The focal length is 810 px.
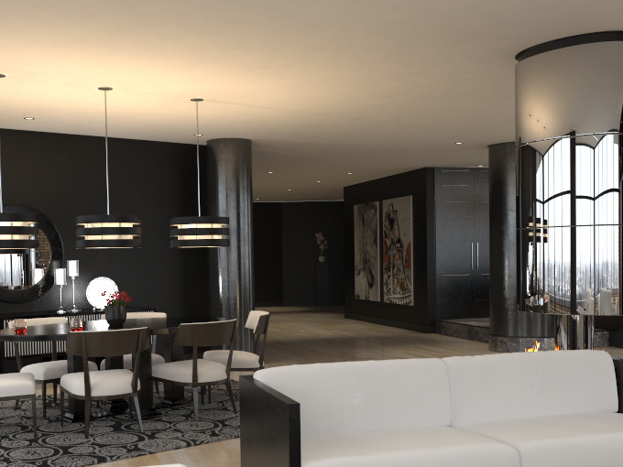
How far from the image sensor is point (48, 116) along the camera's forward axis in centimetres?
791

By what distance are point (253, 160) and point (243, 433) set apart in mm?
8475

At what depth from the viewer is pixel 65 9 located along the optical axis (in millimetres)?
4583

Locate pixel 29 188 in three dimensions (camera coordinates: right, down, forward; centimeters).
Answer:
(-306, -49, 867)

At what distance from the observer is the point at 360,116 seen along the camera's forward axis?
845 cm

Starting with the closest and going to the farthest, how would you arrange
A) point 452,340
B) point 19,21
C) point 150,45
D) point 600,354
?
point 600,354
point 19,21
point 150,45
point 452,340

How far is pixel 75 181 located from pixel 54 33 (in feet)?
13.7

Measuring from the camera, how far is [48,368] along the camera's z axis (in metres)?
6.49

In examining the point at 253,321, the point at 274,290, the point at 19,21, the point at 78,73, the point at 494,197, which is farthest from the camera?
the point at 274,290

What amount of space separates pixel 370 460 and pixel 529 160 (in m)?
3.22

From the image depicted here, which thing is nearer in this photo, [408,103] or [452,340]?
[408,103]

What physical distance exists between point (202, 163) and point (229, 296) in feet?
5.78

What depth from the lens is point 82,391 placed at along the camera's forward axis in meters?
5.79

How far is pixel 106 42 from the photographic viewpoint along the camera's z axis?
5.30 meters

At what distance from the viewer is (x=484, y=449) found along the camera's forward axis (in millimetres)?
3370

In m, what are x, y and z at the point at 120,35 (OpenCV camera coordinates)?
(-1.21, -1.25, 5.14)

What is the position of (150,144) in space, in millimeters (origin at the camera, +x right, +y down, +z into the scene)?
(-1929, -1068, 9682)

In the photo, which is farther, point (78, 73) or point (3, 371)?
point (3, 371)

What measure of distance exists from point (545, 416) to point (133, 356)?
3575mm

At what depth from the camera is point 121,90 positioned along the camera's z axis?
22.3 ft

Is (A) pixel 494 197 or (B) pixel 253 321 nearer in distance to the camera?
(B) pixel 253 321

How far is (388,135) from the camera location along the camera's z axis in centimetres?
980

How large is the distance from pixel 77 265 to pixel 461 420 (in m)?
5.79
